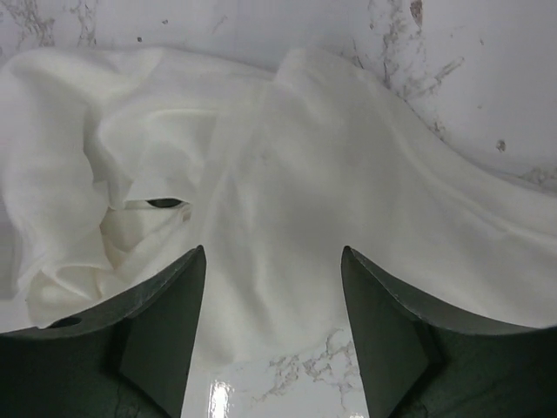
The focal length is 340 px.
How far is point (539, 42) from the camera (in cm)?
19.1
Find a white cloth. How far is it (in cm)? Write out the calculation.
Position in the image: (306, 163)
Endpoints: (278, 70), (278, 353)
Apparent size = 353 - 70 = 283 px
Actual size: about 16.7 cm
Distance = focal length * actual size / apparent size = 340 * 16.7 / 283 = 20.1 cm
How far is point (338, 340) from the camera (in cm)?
24.1
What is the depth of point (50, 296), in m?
0.248
